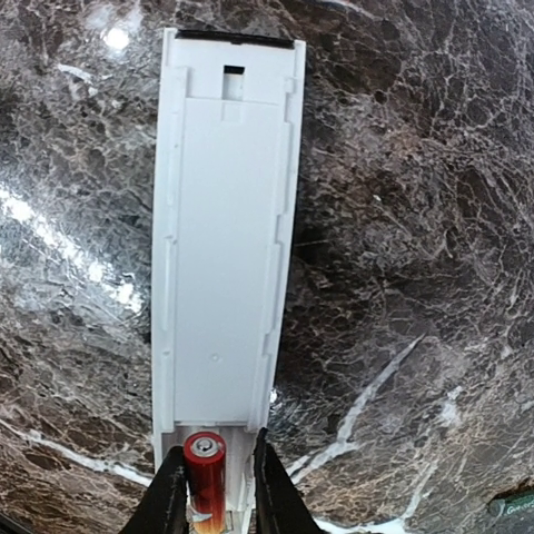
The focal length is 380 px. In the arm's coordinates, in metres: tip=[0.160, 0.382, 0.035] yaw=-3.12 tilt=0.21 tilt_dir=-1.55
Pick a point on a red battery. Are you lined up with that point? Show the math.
Red battery: pixel (205, 447)
Going straight down, the gripper lands at: (220, 461)
Offset right in the picture ≈ -0.004 m
Offset up in the picture ≈ 0.011 m
Picture right, in the arm's axes = (cos(yaw), sin(yaw)) = (cos(-3.12), sin(-3.12)) = (-1.000, -0.022)
Picture up, in the arm's axes = (-sin(yaw), cos(yaw)) = (0.022, -1.000)
Move = offset right × picture right + offset up × picture up = -0.004 × (-1.000, -0.022) + 0.011 × (0.022, -1.000) = (0.004, -0.011) m
New position = tip + move = (0.160, 0.382) + (0.004, -0.011) = (0.164, 0.371) m
Distance to move = √(0.004² + (-0.011)²) = 0.012 m
Lined up (within 0.02 m)? 0.012 < 0.02, so yes
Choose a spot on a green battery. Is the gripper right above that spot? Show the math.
Green battery: pixel (510, 503)
Going straight down, the gripper lands at: (220, 461)
Offset right in the picture ≈ 0.141 m
Offset up in the picture ≈ -0.068 m
Picture right, in the arm's axes = (cos(yaw), sin(yaw)) = (cos(-3.12), sin(-3.12)) = (-1.000, -0.022)
Picture up, in the arm's axes = (-sin(yaw), cos(yaw)) = (0.022, -1.000)
Move = offset right × picture right + offset up × picture up = 0.141 × (-1.000, -0.022) + (-0.068) × (0.022, -1.000) = (-0.142, 0.065) m
New position = tip + move = (0.160, 0.382) + (-0.142, 0.065) = (0.018, 0.447) m
Distance to move = √((-0.142)² + 0.065²) = 0.156 m
Lined up (within 0.02 m)? 0.156 ≥ 0.02, so no
